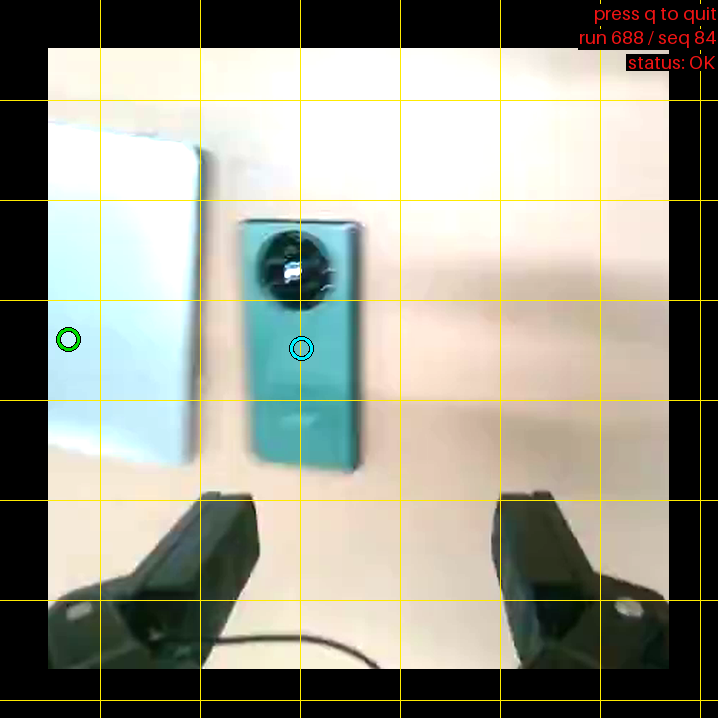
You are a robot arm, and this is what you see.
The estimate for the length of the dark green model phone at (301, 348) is 152 millimeters.
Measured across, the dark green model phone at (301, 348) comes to 72 millimeters.
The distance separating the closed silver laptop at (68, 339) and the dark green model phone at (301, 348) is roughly 162 millimeters.
